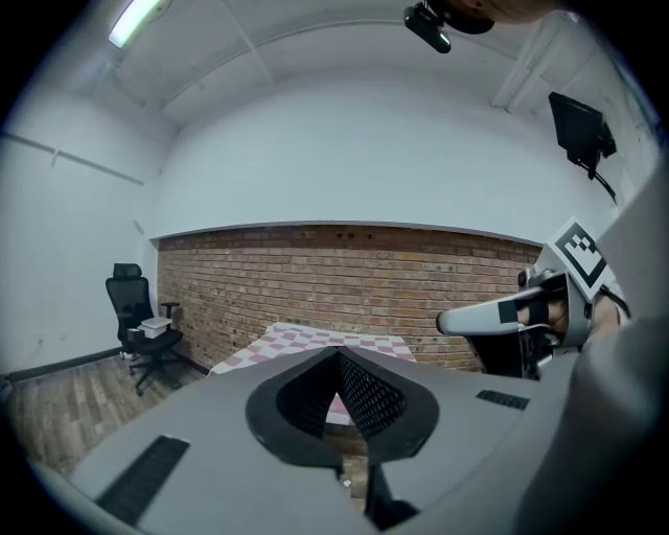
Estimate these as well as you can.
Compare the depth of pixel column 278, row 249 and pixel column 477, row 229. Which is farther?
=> pixel column 278, row 249
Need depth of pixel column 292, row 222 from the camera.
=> about 0.921 metres
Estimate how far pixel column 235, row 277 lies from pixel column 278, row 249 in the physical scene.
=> about 0.444 metres
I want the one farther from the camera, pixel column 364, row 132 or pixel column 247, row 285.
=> pixel column 247, row 285
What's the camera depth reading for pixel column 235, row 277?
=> about 1.132 metres
